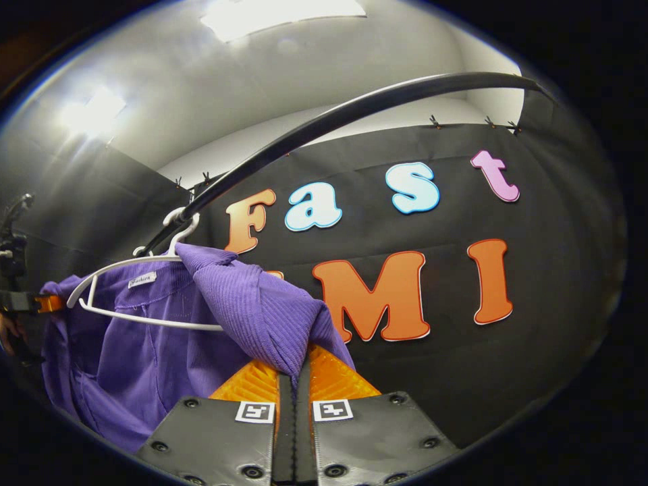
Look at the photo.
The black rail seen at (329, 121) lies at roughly 15.6 cm from the camera.
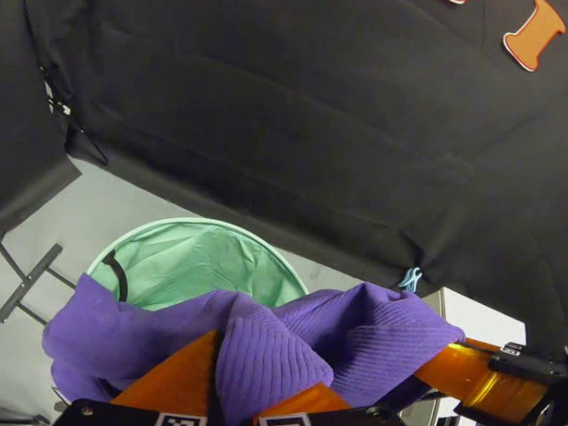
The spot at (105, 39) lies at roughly 44.4 cm from the camera.
